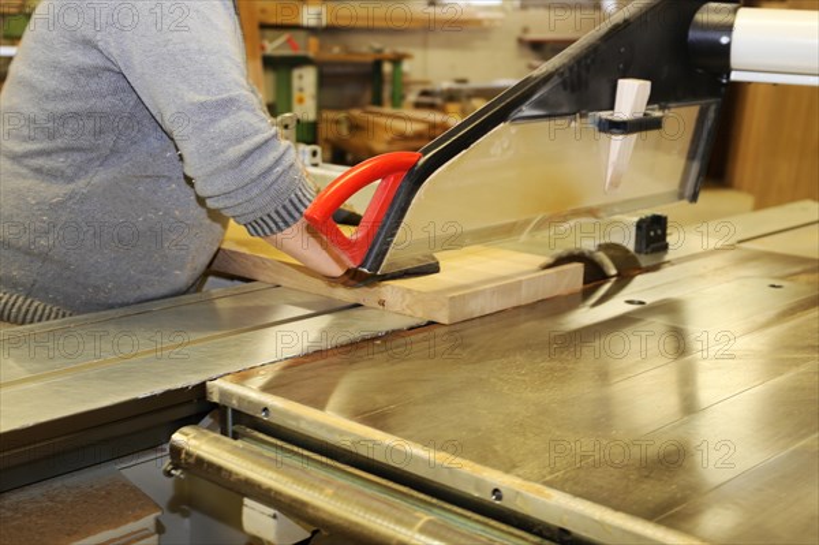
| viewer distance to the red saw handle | 1.73 m |
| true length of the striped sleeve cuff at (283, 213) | 0.09 m |
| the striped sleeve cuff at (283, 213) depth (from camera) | 1.78 m |
